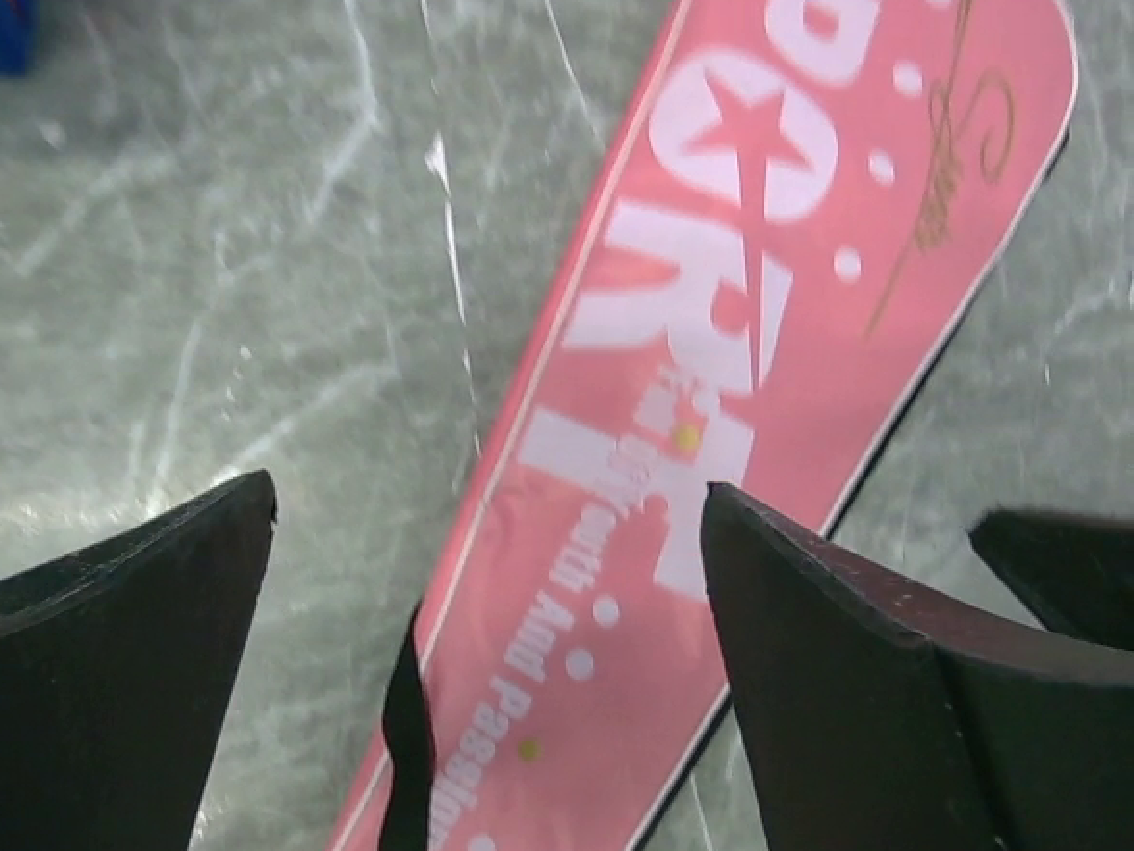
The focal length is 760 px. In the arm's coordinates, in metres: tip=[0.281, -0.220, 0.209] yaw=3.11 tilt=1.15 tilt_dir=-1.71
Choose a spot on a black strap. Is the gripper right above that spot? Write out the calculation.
Black strap: at (407, 749)
Where the gripper would land: (396, 557)
Offset right in the picture: about 0.006 m
Offset up in the picture: about -0.076 m
Picture right, in the arm's axes = (cos(yaw), sin(yaw)) = (cos(3.11), sin(3.11)) = (-1.000, 0.032)
Picture up, in the arm's axes = (-sin(yaw), cos(yaw)) = (-0.032, -1.000)
Move = offset right * picture right + offset up * picture up = 0.006 * (-1.000, 0.032) + (-0.076) * (-0.032, -1.000) = (-0.004, 0.076) m
New position = tip + move = (0.281, -0.220) + (-0.004, 0.076) = (0.277, -0.144) m
Distance to move = sqrt((-0.004)^2 + 0.076^2) = 0.076 m
Lined up (within 0.02 m)? 0.076 >= 0.02, so no
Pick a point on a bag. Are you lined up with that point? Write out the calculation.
Bag: at (769, 287)
Where the gripper would land: (396, 557)
Offset right in the picture: about 0.169 m
Offset up in the picture: about 0.131 m
Picture right, in the arm's axes = (cos(yaw), sin(yaw)) = (cos(3.11), sin(3.11)) = (-1.000, 0.032)
Picture up, in the arm's axes = (-sin(yaw), cos(yaw)) = (-0.032, -1.000)
Move = offset right * picture right + offset up * picture up = 0.169 * (-1.000, 0.032) + 0.131 * (-0.032, -1.000) = (-0.173, -0.126) m
New position = tip + move = (0.281, -0.220) + (-0.173, -0.126) = (0.108, -0.346) m
Distance to move = sqrt((-0.173)^2 + (-0.126)^2) = 0.214 m
Lined up (within 0.02 m)? 0.214 >= 0.02, so no
